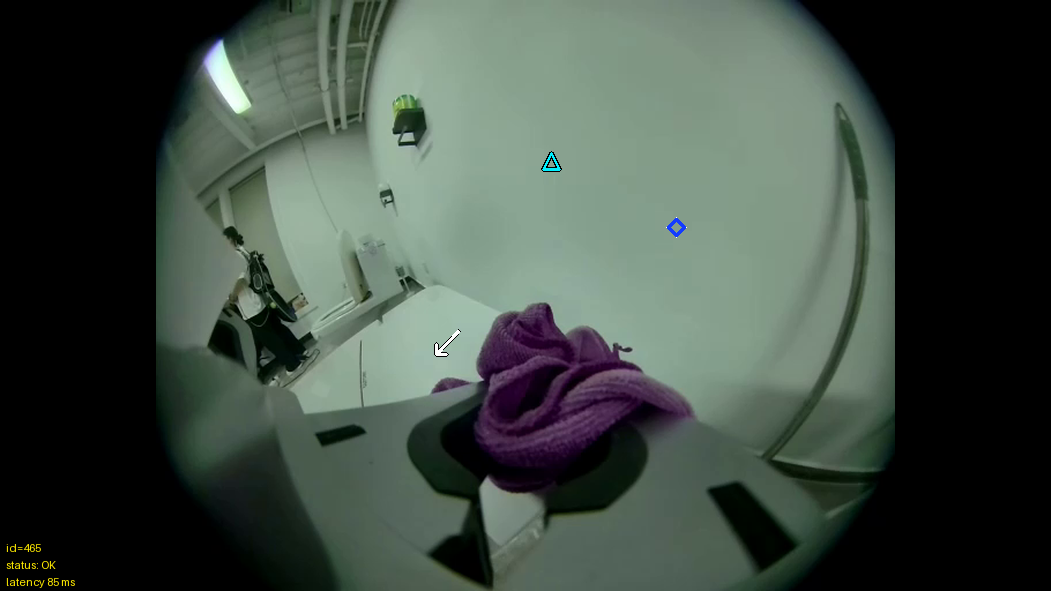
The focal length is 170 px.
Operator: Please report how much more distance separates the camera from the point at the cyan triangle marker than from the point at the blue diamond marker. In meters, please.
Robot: 0.079 meters
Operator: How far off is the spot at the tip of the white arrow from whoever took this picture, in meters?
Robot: 0.191 meters
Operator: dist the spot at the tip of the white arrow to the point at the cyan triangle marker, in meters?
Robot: 0.377 meters
